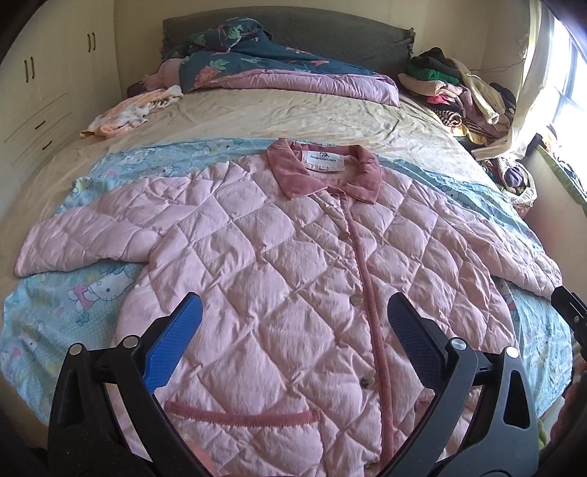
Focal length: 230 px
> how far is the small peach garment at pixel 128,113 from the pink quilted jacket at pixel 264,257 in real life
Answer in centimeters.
97.2 cm
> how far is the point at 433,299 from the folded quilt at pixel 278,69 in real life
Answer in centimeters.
117.0 cm
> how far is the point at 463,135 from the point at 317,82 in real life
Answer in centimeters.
112.1 cm
